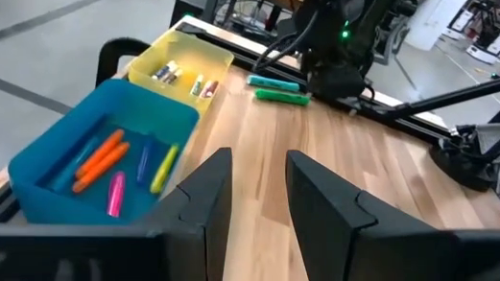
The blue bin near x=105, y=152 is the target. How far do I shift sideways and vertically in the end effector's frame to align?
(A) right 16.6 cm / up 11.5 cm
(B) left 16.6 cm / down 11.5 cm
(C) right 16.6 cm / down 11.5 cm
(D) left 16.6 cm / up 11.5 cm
(B)
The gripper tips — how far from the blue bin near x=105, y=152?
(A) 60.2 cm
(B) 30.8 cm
(B)
